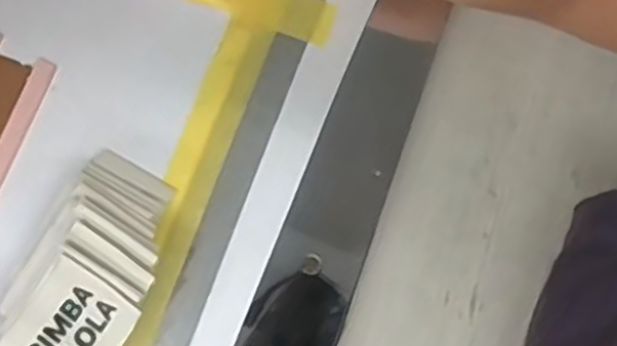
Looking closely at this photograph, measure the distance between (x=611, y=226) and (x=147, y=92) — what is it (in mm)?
214

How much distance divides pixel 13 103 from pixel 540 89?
0.260m

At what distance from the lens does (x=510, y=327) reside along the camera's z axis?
0.357 metres

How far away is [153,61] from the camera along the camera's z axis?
35.8 cm

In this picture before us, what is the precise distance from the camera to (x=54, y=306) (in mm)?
303

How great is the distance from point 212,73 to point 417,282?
0.466ft

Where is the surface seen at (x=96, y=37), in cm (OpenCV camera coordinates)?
(-10.4, -6.7, 35.9)

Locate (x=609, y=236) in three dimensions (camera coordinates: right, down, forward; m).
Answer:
(0.107, 0.023, 0.266)

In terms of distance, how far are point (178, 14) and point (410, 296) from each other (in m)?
0.179

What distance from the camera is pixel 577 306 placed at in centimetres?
26.9

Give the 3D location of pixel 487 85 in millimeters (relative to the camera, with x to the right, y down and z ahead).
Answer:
(91, -45, 378)

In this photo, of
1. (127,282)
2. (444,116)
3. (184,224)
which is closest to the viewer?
(127,282)

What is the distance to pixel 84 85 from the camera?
35.4 cm

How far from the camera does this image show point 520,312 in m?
0.362

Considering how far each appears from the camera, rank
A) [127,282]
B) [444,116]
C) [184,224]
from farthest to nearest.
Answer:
[444,116] > [184,224] > [127,282]

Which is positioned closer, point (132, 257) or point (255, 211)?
point (132, 257)

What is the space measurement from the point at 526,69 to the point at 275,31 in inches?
5.06

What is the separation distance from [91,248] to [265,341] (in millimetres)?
381

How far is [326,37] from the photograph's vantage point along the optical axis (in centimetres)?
36.8

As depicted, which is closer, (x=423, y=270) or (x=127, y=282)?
(x=127, y=282)

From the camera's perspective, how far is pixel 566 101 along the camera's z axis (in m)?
0.375

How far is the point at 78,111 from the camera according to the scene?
35.2 cm

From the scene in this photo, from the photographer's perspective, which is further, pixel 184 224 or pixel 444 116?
pixel 444 116
